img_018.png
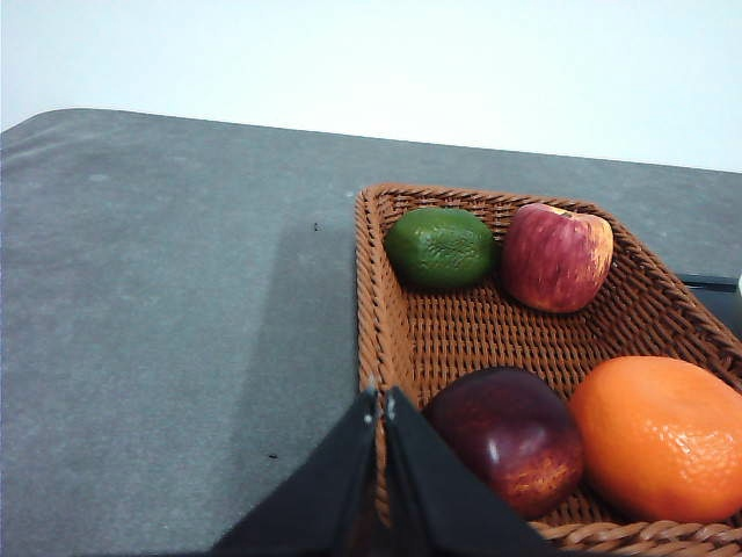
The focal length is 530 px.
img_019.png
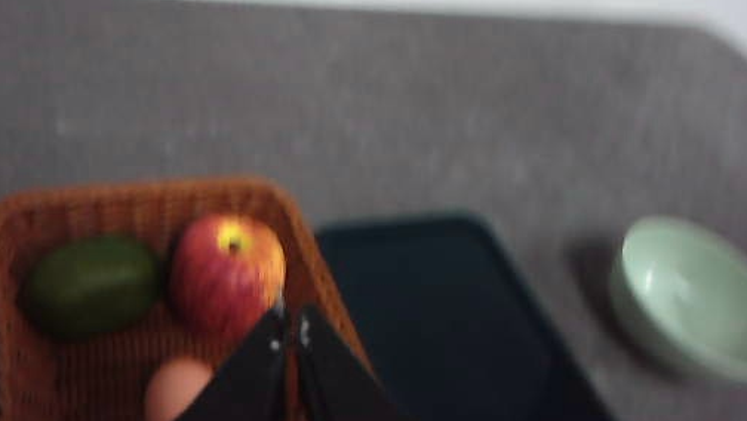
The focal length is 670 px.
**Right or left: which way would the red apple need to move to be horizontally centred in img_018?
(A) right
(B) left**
(B)

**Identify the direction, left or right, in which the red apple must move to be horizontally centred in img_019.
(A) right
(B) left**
(A)

